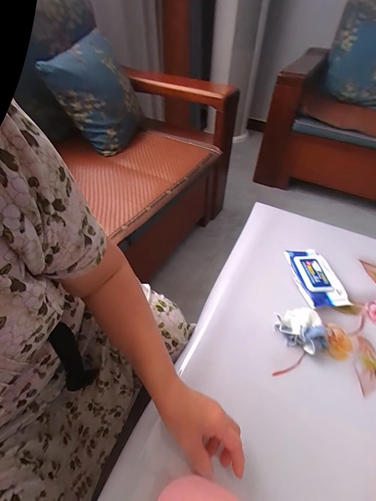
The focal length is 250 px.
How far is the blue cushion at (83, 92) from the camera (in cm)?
98.6
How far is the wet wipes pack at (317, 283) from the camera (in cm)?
56.6
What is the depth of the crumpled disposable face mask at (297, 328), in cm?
47.1
